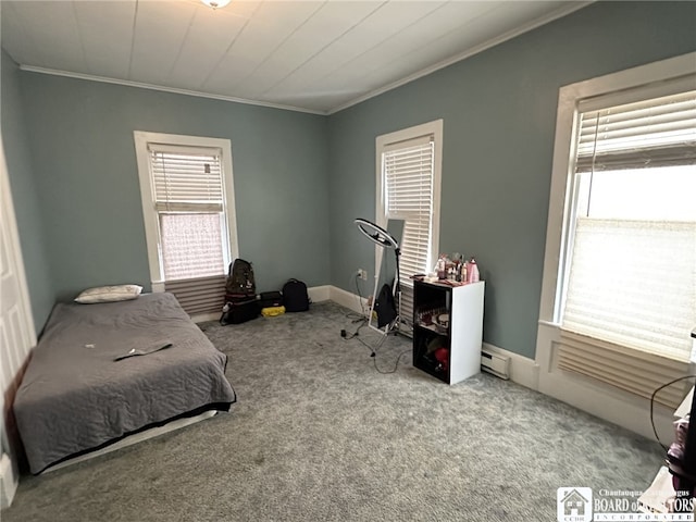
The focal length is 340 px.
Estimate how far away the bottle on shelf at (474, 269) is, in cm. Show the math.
Edges: (473, 258), (473, 283)
Real span ≈ 19.0 cm
Span in the image = 283 - 258 = 25 px
Depth = focal length * real span / span in the image = 340 * 19.0 / 25 = 258.4 cm
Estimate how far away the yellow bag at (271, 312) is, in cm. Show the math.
Edges: (261, 312), (285, 310)
Real span ≈ 29.2 cm
Span in the image = sqrt((285 - 261)^2 + (312 - 310)^2) = 24 px
Depth = focal length * real span / span in the image = 340 * 29.2 / 24 = 413.7 cm
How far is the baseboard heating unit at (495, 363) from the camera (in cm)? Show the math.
Edges: (480, 357), (510, 369)
Real span ≈ 24.4 cm
Span in the image = sqrt((510 - 480)^2 + (369 - 357)^2) = 32 px
Depth = focal length * real span / span in the image = 340 * 24.4 / 32 = 259.2 cm
